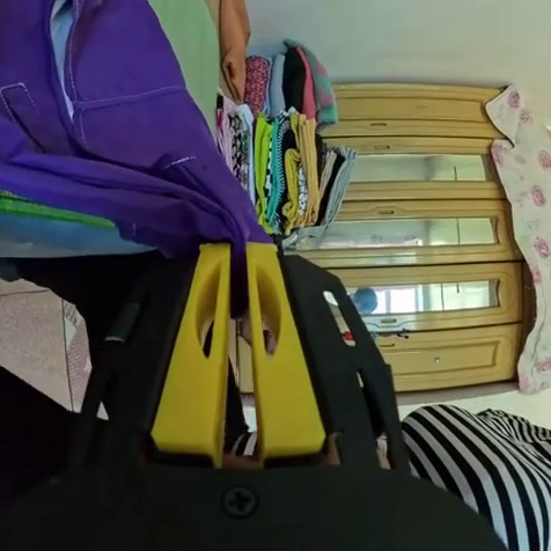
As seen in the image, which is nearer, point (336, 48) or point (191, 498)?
point (191, 498)

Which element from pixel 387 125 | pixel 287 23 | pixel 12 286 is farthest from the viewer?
pixel 387 125

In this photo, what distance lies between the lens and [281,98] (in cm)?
149.7

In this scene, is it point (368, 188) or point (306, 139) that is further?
point (368, 188)

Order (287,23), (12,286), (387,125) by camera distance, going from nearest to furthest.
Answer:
(12,286) → (287,23) → (387,125)

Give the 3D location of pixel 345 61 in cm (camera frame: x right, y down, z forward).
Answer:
(45.9, -128.6, 169.7)

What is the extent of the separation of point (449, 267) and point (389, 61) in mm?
1352

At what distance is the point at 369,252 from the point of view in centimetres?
198.9

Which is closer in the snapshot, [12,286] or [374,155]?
[12,286]

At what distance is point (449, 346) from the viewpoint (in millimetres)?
1986

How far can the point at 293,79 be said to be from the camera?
4.877ft

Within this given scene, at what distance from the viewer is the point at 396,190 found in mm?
1945

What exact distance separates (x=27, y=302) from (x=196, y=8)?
106.1 cm

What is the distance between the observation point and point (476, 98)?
6.003 ft

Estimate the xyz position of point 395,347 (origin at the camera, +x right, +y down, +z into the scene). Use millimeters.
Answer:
(780, 467, 2008)

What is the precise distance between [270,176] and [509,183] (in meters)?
1.794

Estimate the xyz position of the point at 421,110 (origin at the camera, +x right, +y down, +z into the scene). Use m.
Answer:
(0.995, -1.064, 1.866)

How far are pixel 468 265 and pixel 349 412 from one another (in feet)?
7.455

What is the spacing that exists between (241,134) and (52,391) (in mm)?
1130

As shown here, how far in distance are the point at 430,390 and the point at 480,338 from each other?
0.493 m

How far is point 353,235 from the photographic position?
6.537 ft

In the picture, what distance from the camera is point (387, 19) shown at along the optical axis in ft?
4.206

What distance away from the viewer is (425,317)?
198.7 cm
